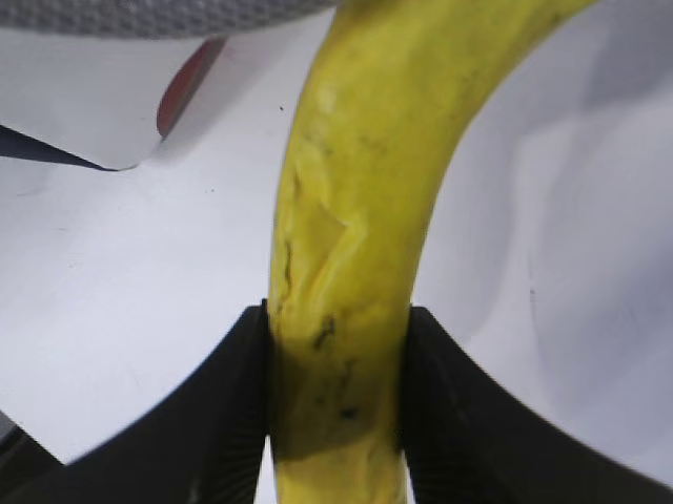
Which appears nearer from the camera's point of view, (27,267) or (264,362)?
(264,362)

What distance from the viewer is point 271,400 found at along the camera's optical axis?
10.4 centimetres

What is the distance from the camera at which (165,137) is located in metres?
0.216

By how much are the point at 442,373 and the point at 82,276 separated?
0.675 feet

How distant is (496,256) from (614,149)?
56mm

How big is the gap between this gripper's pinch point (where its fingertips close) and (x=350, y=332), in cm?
3.1

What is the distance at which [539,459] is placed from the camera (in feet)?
0.209

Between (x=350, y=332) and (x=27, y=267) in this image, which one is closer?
(x=350, y=332)

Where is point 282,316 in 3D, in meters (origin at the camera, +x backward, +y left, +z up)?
(-0.096, 0.010, -0.016)

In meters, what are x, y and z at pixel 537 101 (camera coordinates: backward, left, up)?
(-0.185, -0.071, 0.047)

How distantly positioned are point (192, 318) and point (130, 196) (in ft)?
0.199

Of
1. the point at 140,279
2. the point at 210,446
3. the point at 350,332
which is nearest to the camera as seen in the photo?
the point at 210,446

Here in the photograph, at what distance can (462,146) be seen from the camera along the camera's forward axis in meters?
0.195

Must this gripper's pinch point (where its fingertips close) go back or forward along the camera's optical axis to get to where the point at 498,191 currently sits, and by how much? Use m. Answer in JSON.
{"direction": "forward", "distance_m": 0.074}

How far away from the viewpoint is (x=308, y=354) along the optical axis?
0.094m

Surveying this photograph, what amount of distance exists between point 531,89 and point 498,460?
15.3 centimetres

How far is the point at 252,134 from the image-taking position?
210 mm

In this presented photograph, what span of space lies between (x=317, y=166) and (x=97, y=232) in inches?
7.18

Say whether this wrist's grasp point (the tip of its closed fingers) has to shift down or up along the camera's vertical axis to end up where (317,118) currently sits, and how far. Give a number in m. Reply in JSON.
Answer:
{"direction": "up", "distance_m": 0.044}

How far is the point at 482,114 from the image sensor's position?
0.190 meters

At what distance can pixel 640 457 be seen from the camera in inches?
8.26

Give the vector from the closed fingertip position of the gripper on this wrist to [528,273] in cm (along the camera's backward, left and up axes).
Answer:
(-8.0, -7.5, 1.0)

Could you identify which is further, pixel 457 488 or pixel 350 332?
pixel 350 332

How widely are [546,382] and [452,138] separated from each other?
0.518 ft

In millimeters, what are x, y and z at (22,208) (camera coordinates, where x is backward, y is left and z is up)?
(-238, 145, 11)

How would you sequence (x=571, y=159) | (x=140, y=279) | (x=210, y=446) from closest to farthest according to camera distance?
1. (x=210, y=446)
2. (x=571, y=159)
3. (x=140, y=279)

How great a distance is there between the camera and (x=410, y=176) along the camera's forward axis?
0.086 meters
